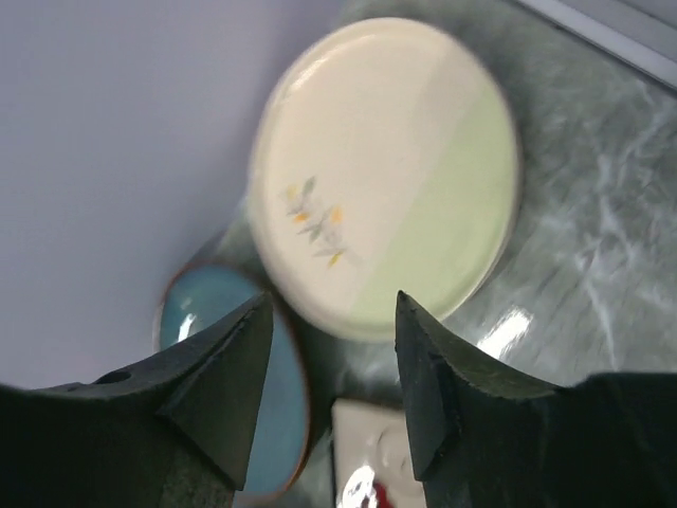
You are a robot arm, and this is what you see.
**Which lies at the greater depth: the spot at pixel <601, 266> or the spot at pixel <414, 171>?**
the spot at pixel <414, 171>

**Let me know whether the spot at pixel <151, 92> is farther from the camera than 40 centimeters.**
no

**Which object lies further away from the lens, the spot at pixel <428, 128> or the spot at pixel <574, 248>?**
the spot at pixel <428, 128>

**If you measured from the camera, would the spot at pixel <473, 370> or the spot at pixel <357, 456> be closer?**
the spot at pixel <473, 370>

